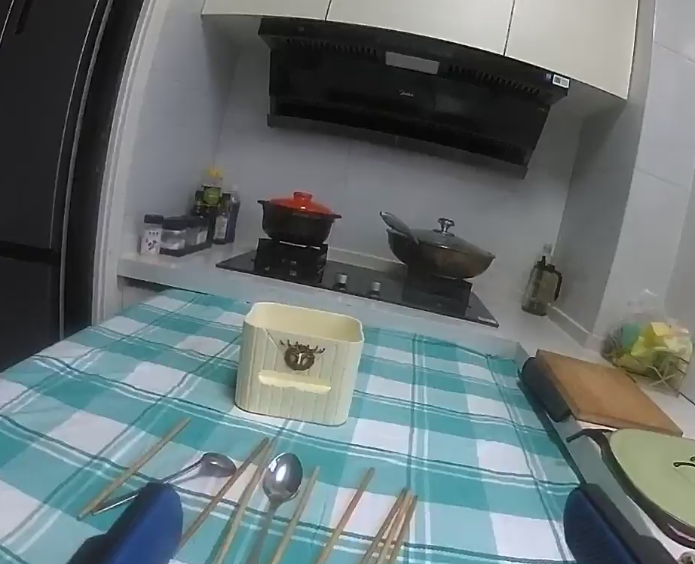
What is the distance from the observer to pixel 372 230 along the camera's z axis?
1606 mm

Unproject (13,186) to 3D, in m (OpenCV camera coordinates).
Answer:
(-0.944, -0.308, 1.051)

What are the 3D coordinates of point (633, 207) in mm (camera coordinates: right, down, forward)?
(725, -216, 1018)

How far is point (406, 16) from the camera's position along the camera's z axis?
1.114m

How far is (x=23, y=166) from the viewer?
1037 mm

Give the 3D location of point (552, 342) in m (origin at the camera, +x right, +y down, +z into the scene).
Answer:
(0.515, 0.142, 1.081)

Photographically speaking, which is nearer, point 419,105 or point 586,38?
point 586,38

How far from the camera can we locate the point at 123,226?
109.5 centimetres

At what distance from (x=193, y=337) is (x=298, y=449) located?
0.380 metres

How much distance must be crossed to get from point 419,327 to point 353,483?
613 millimetres

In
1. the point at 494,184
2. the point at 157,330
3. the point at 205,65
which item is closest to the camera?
the point at 157,330

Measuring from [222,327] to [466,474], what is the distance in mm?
567

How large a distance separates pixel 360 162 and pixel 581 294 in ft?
2.765

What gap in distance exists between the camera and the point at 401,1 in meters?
1.106

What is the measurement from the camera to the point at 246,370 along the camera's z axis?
1.939 ft

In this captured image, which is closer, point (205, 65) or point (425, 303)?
point (425, 303)

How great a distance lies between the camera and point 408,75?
1310mm

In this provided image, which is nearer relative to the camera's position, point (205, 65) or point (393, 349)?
point (393, 349)

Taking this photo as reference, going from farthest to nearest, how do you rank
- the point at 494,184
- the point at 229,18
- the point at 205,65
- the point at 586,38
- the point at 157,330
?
the point at 494,184 > the point at 205,65 > the point at 229,18 > the point at 586,38 > the point at 157,330

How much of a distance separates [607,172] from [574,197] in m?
0.247

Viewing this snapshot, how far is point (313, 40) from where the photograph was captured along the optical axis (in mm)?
1174

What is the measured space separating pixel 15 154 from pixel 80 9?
44.0cm

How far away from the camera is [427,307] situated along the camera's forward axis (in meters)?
1.157
